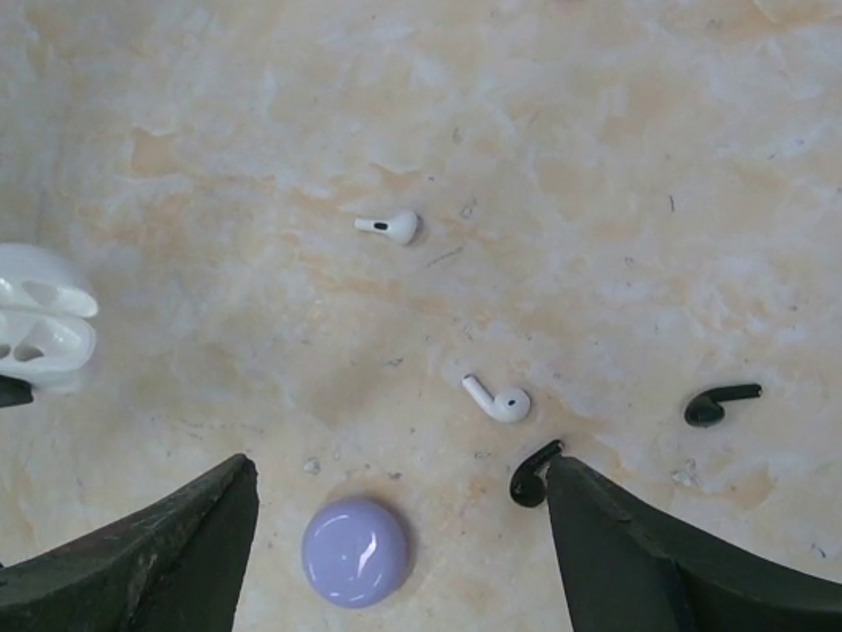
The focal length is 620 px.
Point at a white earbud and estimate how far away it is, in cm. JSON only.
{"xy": [511, 405], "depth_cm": 27.1}
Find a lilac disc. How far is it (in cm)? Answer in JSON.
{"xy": [353, 539], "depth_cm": 27.7}
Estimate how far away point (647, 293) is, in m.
0.270
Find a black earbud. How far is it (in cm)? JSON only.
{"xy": [704, 410], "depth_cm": 25.2}
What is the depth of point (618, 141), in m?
0.279
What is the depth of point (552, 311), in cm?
28.1
